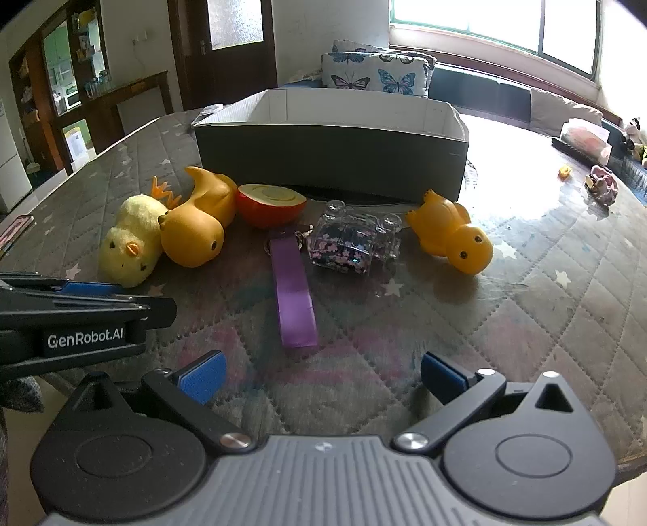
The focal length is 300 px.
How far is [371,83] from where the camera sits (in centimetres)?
134.9

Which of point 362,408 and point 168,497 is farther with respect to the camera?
point 362,408

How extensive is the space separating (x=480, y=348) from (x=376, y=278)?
85mm

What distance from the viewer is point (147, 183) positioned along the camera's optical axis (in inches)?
14.41

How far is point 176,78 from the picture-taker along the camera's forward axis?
1.762m

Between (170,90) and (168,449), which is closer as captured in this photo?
(168,449)

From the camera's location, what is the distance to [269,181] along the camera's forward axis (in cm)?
28.9

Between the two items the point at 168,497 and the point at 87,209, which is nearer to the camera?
the point at 168,497

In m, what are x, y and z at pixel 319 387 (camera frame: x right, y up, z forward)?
(-0.001, -0.056, 0.151)

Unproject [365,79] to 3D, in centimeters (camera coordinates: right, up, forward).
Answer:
(23.5, 108.1, 134.2)

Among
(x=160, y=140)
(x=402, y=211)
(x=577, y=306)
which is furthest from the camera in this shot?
(x=160, y=140)

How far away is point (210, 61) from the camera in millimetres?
1816

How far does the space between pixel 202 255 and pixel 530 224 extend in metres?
0.301

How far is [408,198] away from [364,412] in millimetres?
193

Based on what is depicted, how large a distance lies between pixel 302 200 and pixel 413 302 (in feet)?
0.400

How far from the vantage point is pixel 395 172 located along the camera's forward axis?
0.245 meters

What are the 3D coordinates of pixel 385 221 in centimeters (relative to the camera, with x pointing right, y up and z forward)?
(4.2, 3.9, 19.6)

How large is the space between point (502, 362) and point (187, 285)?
0.713ft

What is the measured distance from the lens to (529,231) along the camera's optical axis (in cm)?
23.9

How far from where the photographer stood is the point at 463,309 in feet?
0.595

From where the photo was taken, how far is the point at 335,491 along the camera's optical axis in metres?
0.043

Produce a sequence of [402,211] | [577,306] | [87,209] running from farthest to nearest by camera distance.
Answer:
[87,209] > [402,211] > [577,306]

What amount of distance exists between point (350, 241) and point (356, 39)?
6.443 ft
